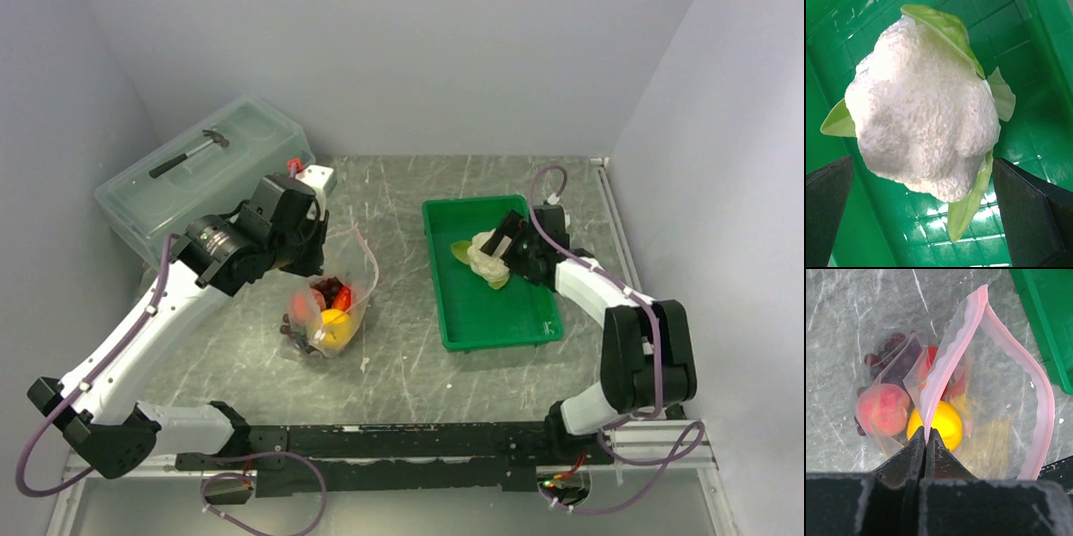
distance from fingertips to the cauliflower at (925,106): 4 cm
